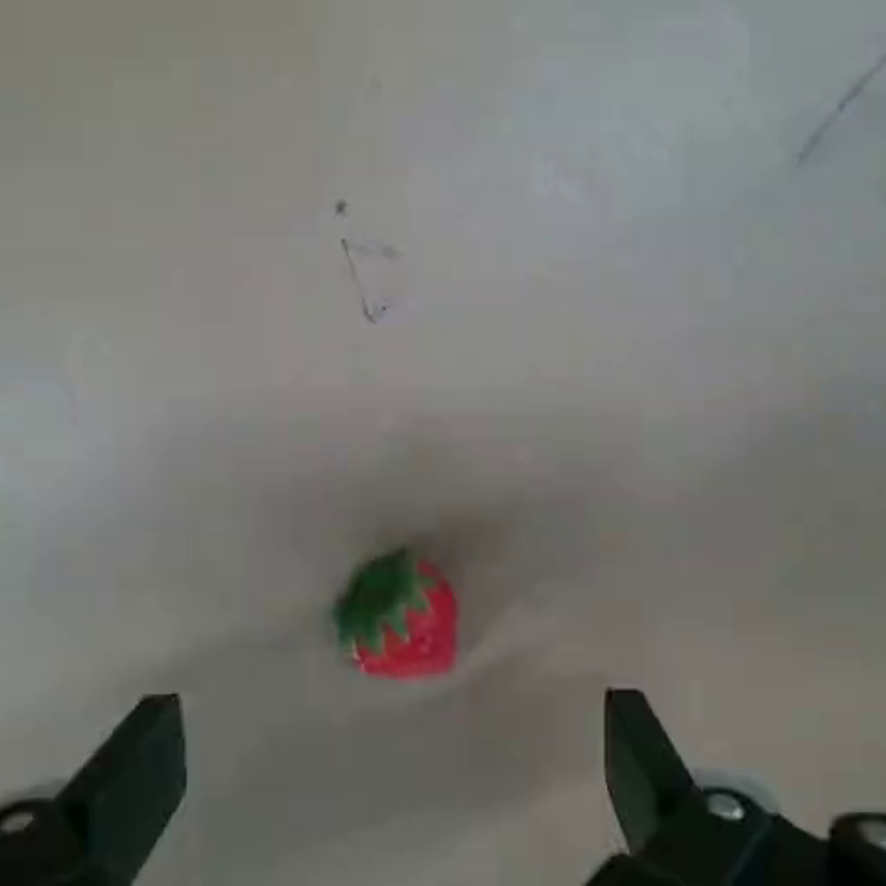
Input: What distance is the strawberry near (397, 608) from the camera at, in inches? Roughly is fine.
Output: Roughly 7 in.
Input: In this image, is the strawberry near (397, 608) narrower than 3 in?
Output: Yes.
